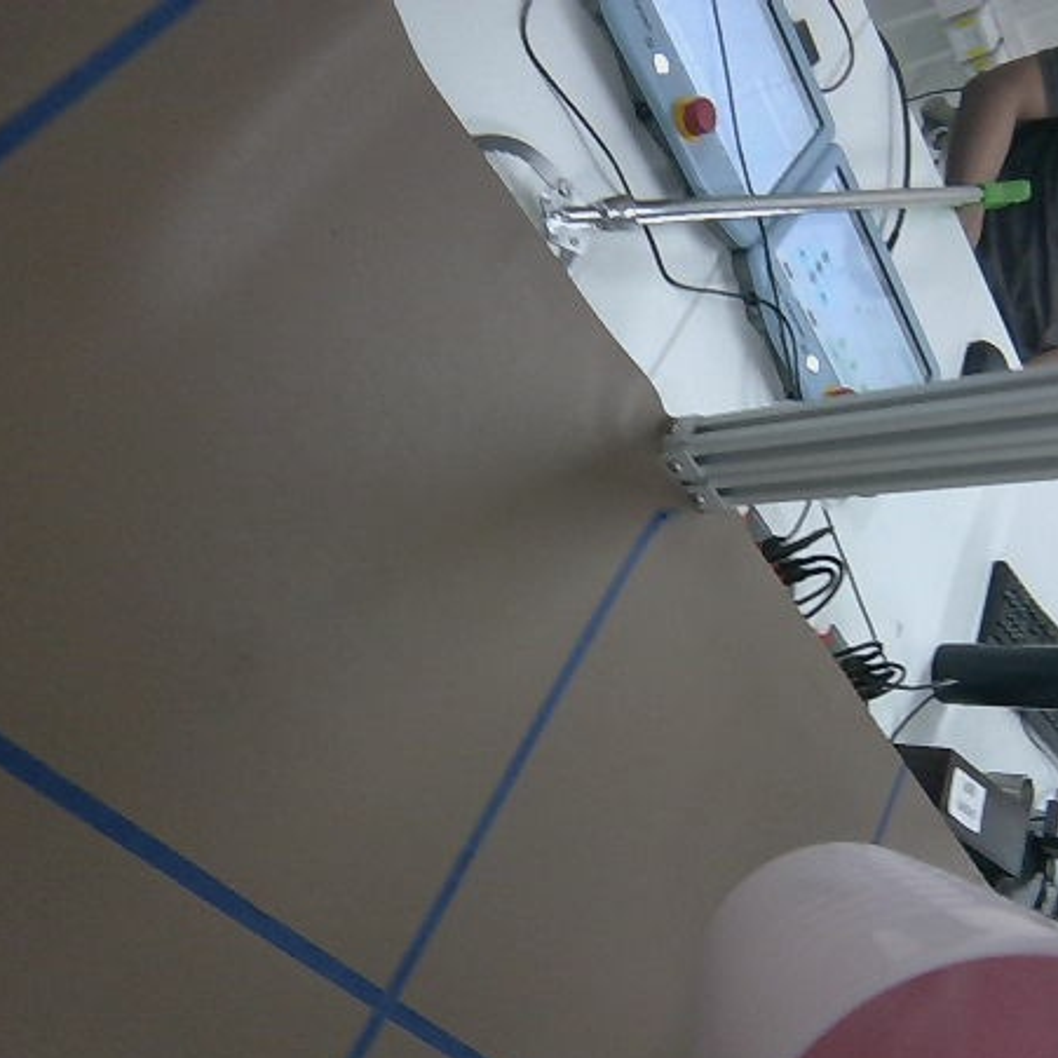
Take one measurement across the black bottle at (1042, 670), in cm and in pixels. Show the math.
Actual size ~ 6.5 cm
Edges: (1042, 707), (1043, 646)
Size in the image = sqrt((1043 - 1042)**2 + (707 - 646)**2) = 61 px
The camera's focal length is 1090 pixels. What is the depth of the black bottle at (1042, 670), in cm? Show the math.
Distance from the camera = focal length * actual size / size in the image = 1090 * 6.5 / 61 = 116.1 cm
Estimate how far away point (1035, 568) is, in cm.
147.8
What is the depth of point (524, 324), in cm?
64.0
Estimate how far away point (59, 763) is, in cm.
44.1
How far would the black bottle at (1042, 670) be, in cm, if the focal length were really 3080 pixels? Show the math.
Distance from the camera = focal length * actual size / size in the image = 3080 * 6.5 / 61 = 328.2 cm
